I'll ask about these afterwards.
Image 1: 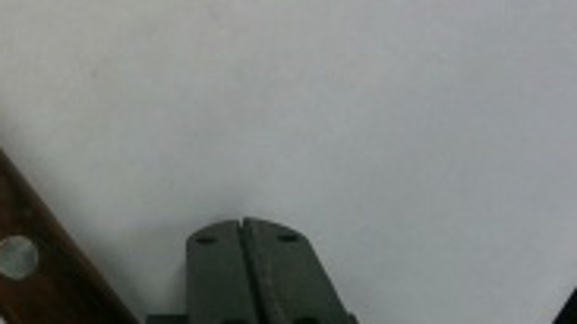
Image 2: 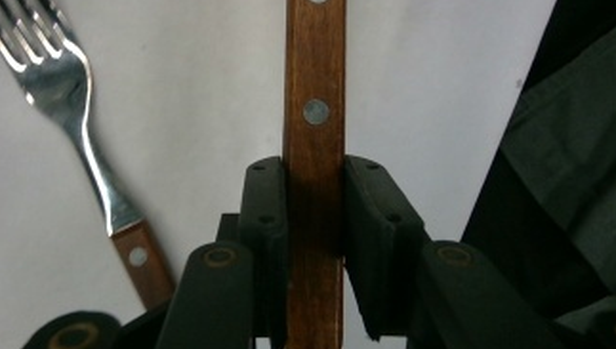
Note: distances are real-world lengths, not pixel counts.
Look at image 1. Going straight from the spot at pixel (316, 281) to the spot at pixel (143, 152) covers 1.5 inches.
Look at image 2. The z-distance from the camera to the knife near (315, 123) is 3.4 inches.
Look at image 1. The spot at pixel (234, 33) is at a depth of 4.3 inches.
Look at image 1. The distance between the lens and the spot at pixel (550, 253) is 5.1 inches.
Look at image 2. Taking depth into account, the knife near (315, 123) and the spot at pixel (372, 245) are 1.1 inches apart.
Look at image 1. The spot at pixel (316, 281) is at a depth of 3.3 inches.
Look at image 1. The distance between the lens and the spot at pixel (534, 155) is 5.0 inches.
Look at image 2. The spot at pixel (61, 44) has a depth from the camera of 5.5 inches.
